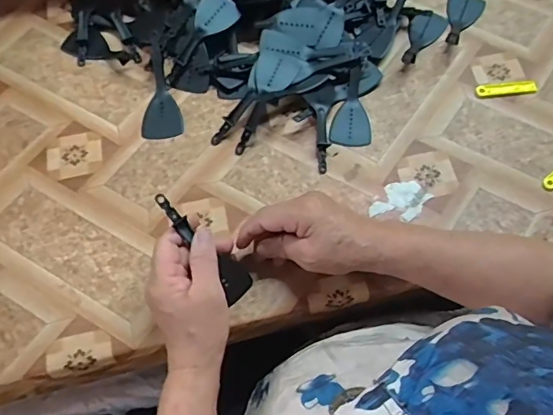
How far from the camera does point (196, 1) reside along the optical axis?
23.76 inches

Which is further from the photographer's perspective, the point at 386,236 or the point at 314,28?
the point at 314,28

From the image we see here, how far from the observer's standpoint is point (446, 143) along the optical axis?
551 millimetres

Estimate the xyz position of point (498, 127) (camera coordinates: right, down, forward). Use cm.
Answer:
(26.1, -9.4, 55.2)

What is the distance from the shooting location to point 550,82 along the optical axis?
1.884 feet

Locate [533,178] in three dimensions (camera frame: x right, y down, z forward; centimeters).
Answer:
(28.7, -3.2, 52.2)

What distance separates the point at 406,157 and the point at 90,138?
0.373m

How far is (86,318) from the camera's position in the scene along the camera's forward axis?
1.648 ft

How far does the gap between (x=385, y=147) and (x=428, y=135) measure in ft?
0.174

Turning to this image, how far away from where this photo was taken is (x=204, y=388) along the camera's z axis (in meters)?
0.417

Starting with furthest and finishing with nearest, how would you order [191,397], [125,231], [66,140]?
[66,140] → [125,231] → [191,397]

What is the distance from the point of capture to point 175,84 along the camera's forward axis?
61.0 centimetres

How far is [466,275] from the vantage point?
43.9 cm

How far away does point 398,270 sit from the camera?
45.4 cm

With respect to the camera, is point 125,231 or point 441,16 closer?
point 125,231

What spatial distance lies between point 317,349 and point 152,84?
1.245 ft

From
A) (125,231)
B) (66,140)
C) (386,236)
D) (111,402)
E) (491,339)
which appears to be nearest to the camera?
(491,339)

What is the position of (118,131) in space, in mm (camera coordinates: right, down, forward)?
(-188, -90, 589)

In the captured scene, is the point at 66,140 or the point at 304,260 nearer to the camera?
the point at 304,260

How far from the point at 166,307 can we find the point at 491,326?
0.265 metres

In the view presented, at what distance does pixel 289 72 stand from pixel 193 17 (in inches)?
5.54

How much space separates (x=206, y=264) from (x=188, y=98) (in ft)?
0.828

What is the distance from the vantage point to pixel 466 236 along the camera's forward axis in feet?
1.447
